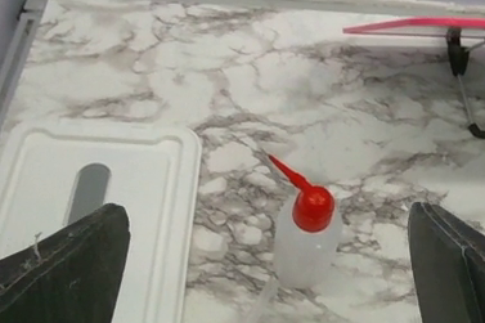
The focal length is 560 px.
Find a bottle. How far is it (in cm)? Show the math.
Location: (306, 223)
Edge pixels: (274, 222), (339, 220)
Size in pixels = sqrt((339 - 274)**2 + (222 - 220)**2) = 65 px
Actual size ~ 5.7 cm
Distance = focal length * actual size / size in pixels = 560 * 5.7 / 65 = 49.1 cm
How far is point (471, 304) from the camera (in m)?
0.10
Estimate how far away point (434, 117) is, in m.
0.69
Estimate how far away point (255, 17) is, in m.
0.76
